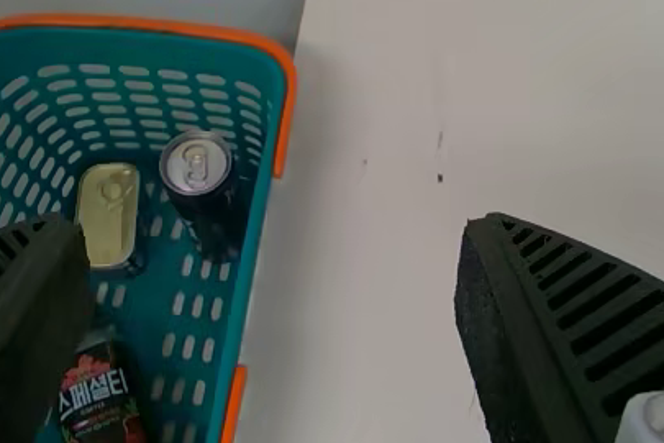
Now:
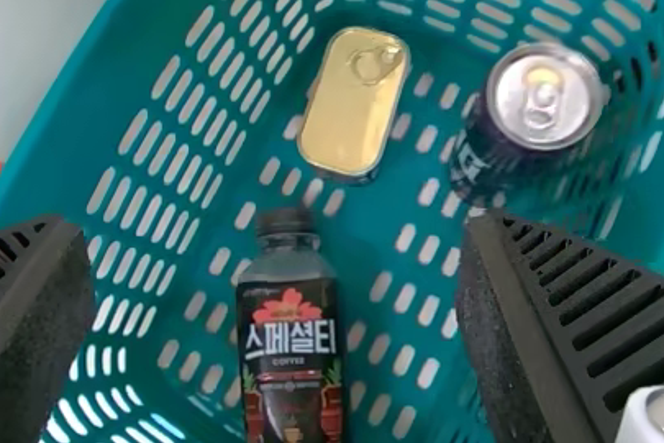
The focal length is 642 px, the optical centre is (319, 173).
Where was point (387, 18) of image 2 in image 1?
[126, 154]
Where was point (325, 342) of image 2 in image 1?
[118, 385]
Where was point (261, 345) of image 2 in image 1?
[70, 404]
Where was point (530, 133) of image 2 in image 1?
[194, 188]
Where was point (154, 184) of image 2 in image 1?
out of view
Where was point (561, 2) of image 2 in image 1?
[217, 107]
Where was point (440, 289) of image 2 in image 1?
[213, 332]
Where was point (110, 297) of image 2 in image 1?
out of view
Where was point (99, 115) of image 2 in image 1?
out of view
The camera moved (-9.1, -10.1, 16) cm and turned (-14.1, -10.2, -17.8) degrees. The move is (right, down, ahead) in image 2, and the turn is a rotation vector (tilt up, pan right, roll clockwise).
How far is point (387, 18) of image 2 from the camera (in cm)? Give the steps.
Match in image 1: (126, 154)
Lens distortion: small
Corrected for the turn = (126, 154) rotated by (14.1, 10.2, 17.8) degrees = (278, -45)
Parallax in x = 278 − 387 = -109 px
Pixels from centre = 278 − 319 = -41 px
Depth = (focal length × move right − pixels from centre × move ahead) / parallax = (642 × (-9.1) − (-41) × 16) / (-109) = (-5842.2 − (-656)) / (-109) = -5186.2 / (-109) = 47.6 cm
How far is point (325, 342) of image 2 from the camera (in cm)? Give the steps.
Match in image 1: (118, 385)
Lens distortion: small
Corrected for the turn = (118, 385) rotated by (14.1, 10.2, 17.8) degrees = (215, 169)
Parallax in y = 169 − 342 = -173 px
Pixels from centre = 169 − 173 = -4 px
Depth = (focal length × move down − pixels from centre × move ahead) / parallax = (642 × (-10.1) − (-4) × 16) / (-173) = (-6484.2 − (-64)) / (-173) = -6420.2 / (-173) = 37.1 cm
